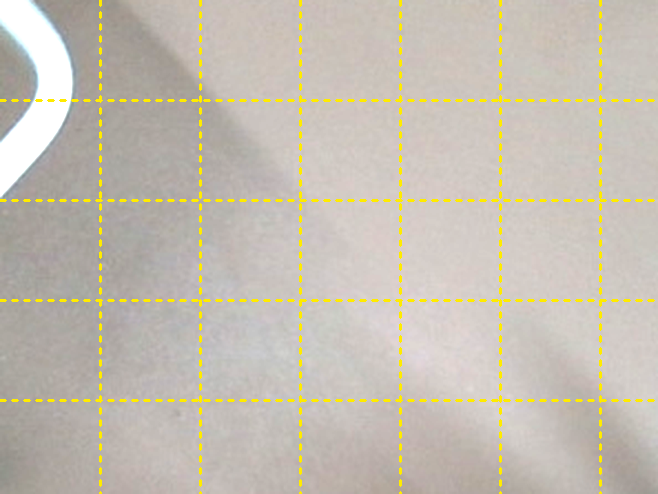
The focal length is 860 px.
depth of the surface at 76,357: 320 millimeters
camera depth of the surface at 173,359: 336 millimeters
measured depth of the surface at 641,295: 436 millimeters
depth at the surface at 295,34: 366 millimeters
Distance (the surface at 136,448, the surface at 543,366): 196 millimeters
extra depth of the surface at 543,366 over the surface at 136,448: 83 millimeters
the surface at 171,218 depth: 339 millimeters
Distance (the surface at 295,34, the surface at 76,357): 159 millimeters
